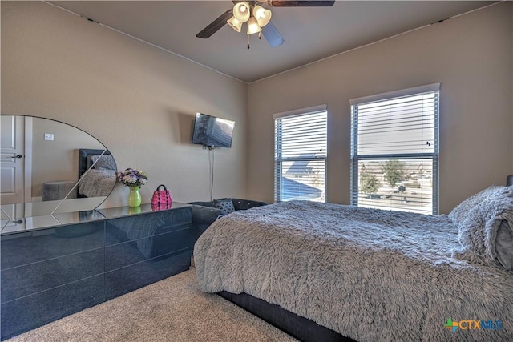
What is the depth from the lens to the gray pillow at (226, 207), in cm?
355.5
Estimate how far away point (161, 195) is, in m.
2.79
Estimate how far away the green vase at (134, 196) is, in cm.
256.4
